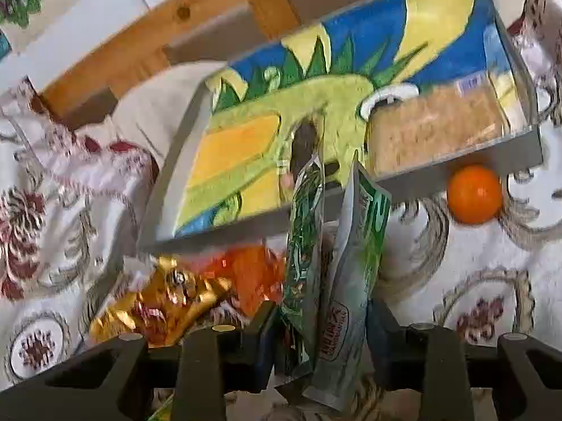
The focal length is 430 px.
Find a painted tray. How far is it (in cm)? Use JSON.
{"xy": [527, 151], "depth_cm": 23.5}
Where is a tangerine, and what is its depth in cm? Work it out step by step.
Position in the image: (476, 194)
Endpoints: (473, 164), (476, 225)
Size in pixels = √((476 − 473)² + (225 − 164)²) = 61 px
Physical size ≈ 3.6 cm
Distance from the camera = focal length × physical size ÷ size in pixels = 430 × 3.6 ÷ 61 = 25.4 cm
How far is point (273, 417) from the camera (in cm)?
20.5
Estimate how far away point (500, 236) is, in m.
0.225
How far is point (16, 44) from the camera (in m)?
0.598
